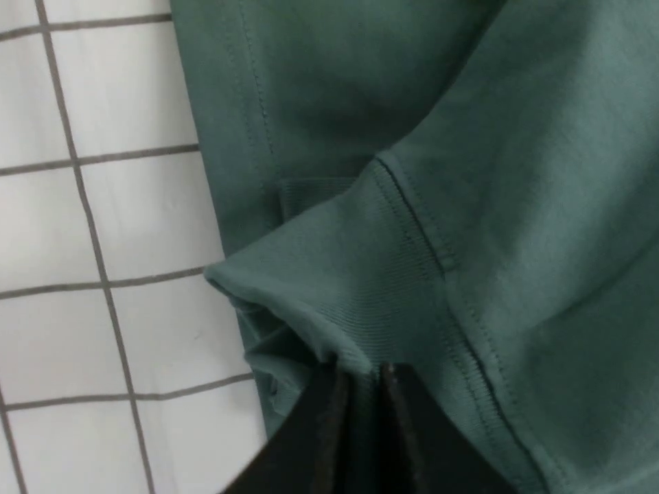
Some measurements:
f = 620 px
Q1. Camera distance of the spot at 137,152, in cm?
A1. approximately 20.8 centimeters

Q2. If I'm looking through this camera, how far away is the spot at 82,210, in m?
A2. approximately 0.213 meters

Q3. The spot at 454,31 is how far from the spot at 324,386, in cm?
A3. approximately 12.2 centimeters

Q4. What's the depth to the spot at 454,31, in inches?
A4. approximately 7.2 inches

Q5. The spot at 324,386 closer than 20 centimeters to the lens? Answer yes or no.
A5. yes

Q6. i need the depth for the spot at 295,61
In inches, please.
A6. approximately 7.2 inches

